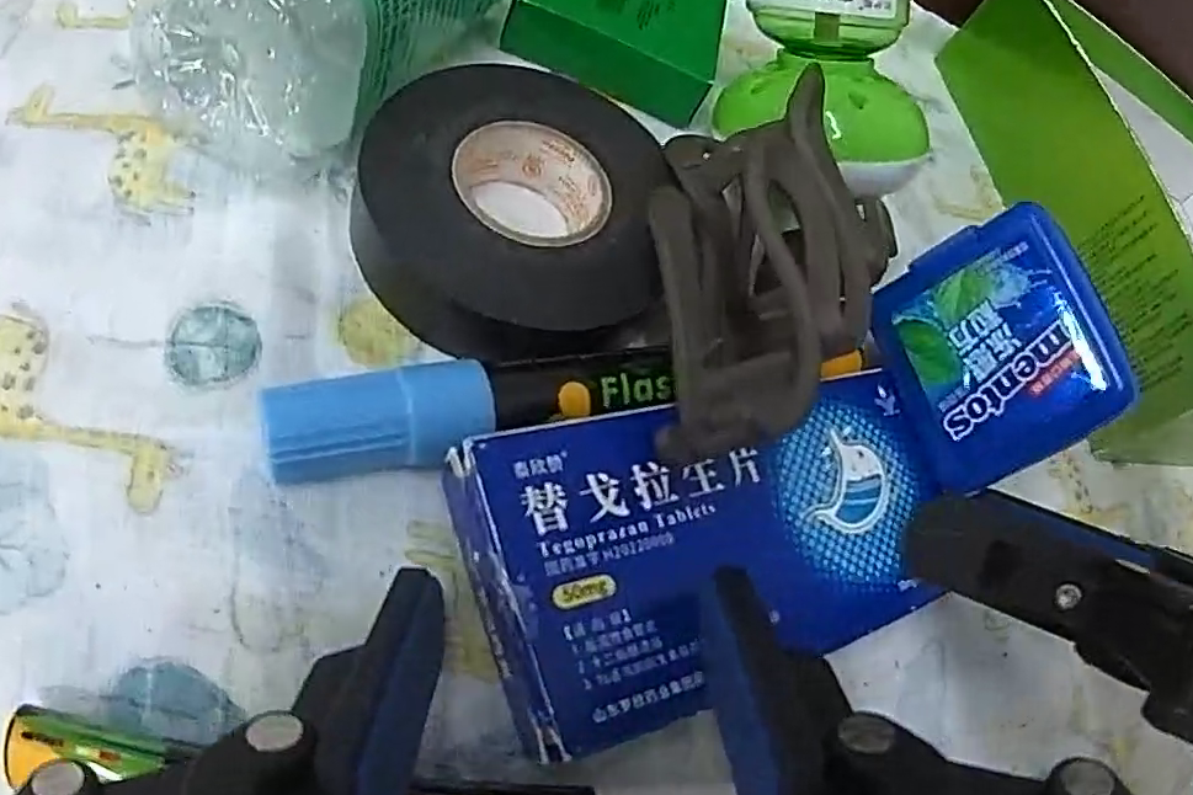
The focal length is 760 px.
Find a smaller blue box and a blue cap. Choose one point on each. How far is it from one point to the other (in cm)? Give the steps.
Smaller blue box: pixel (595, 548), depth ~ 12.1 cm
Blue cap: pixel (404, 414), depth ~ 12.5 cm
Difference across the image ~ 3.9 cm
Depth difference = 12.5 - 12.1 = 0.4 cm
Straight-line distance = sqrt(difference across the image**2 + depth difference**2) = sqrt(3.9**2 + 0.4**2) = 3.9 cm
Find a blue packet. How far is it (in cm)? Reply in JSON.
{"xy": [999, 342], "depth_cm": 14.6}
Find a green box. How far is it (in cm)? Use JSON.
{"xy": [602, 14], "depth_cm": 18.8}
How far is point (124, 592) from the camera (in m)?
0.108
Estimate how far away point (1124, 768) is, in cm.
16.8
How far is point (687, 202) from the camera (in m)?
0.134
